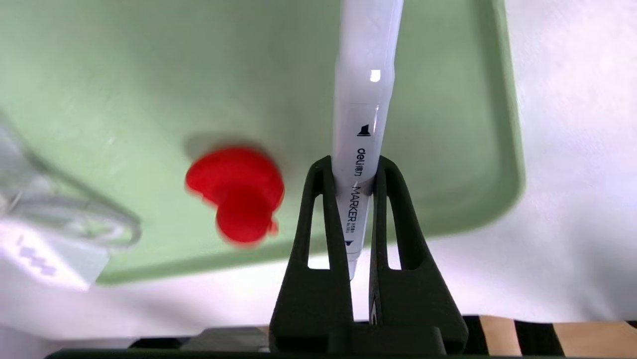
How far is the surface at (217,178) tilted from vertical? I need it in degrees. 78
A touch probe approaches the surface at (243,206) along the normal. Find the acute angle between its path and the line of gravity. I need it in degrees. 65
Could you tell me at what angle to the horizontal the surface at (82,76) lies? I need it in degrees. 0
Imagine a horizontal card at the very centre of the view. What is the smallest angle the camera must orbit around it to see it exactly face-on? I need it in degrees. 46
